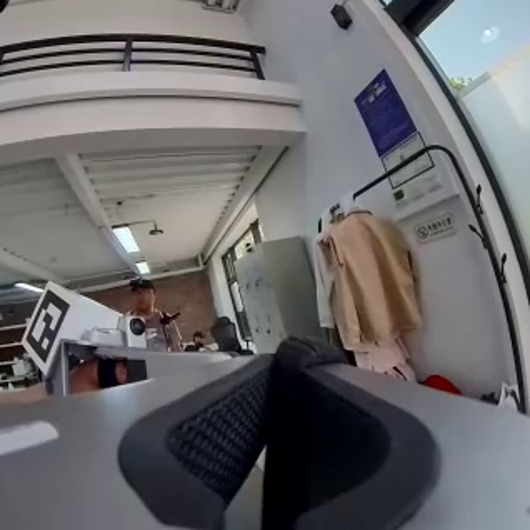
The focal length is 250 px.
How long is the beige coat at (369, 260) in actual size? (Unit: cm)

72.5

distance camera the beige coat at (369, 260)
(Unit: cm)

137.1

